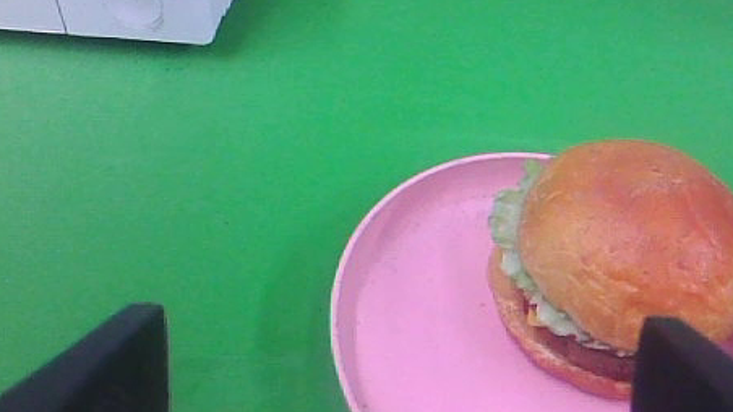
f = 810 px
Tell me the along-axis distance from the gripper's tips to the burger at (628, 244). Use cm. ~18.9 cm.
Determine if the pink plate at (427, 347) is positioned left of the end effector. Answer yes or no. No.
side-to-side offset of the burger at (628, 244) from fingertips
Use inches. Right by 3.6 in.
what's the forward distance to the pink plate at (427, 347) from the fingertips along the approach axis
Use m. ~0.228 m.
